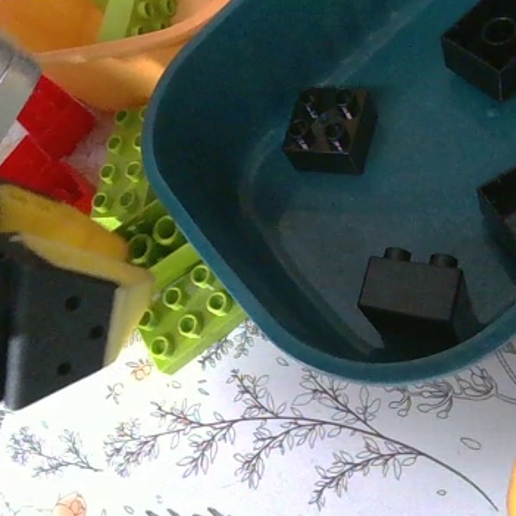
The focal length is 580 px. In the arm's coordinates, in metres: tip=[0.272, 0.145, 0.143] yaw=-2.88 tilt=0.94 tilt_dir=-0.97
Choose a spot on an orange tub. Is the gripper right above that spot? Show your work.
Orange tub: pixel (40, 8)
Spot straight below the gripper: (401, 503)
Gap right in the picture ~ -0.155 m
Gap up in the picture ~ 0.261 m
Picture right, in the arm's axes = (cos(yaw), sin(yaw)) = (cos(-2.88), sin(-2.88)) = (-0.966, -0.259)
Picture up, in the arm's axes = (-sin(yaw), cos(yaw)) = (0.259, -0.966)
Move = gap right * picture right + gap up * picture up = -0.155 * (-0.966, -0.259) + 0.261 * (0.259, -0.966) = (0.217, -0.212) m
New position = tip + move = (0.272, 0.145) + (0.217, -0.212) = (0.489, -0.067) m
Distance to move = sqrt(0.217**2 + (-0.212)**2) = 0.303 m
Lined up (within 0.02 m)? 0.303 >= 0.02, so no
